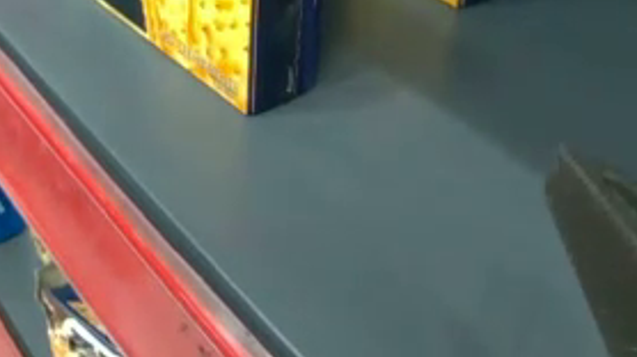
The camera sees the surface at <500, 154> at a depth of 11.8 inches.
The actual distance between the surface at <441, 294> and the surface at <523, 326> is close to 1.0 inches.
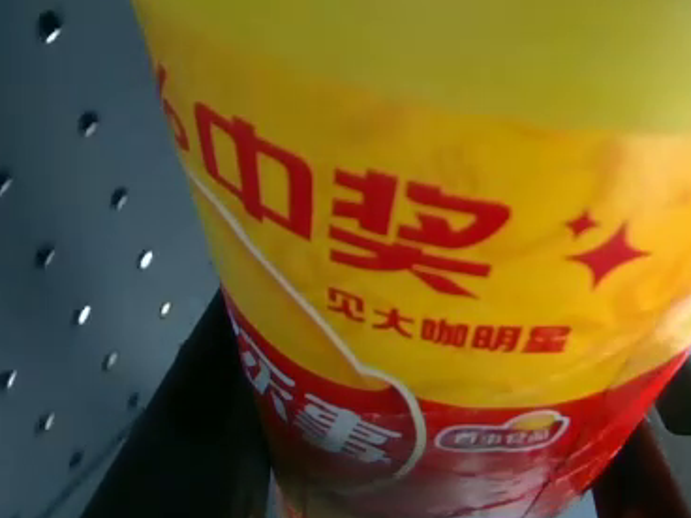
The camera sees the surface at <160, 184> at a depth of 6.9 inches.
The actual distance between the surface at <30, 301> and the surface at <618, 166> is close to 5.8 inches.
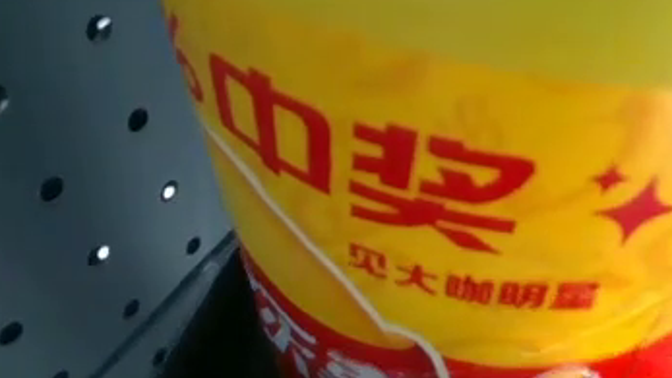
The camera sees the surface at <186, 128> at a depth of 6.4 inches.
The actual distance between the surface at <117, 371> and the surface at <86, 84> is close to 3.2 inches.
